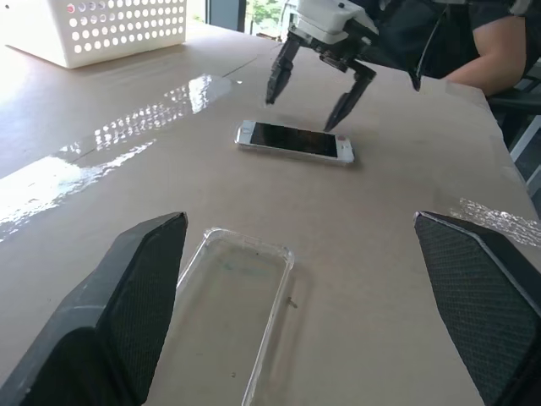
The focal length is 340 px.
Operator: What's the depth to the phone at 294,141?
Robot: 0.337 metres.
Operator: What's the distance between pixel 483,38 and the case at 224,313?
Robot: 0.861 metres.
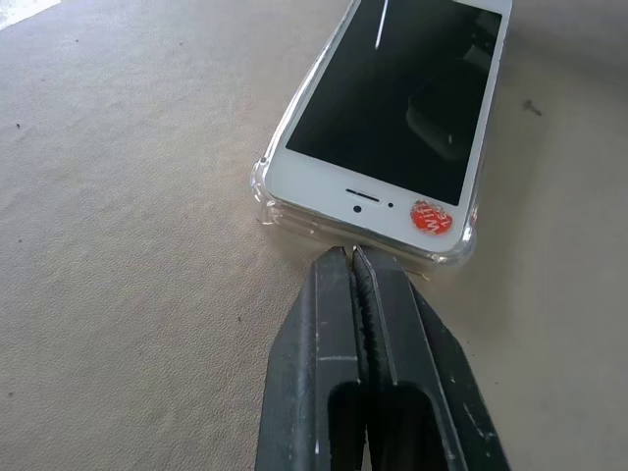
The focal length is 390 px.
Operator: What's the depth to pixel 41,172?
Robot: 0.111 metres.
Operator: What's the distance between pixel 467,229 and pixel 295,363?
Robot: 0.064 metres.
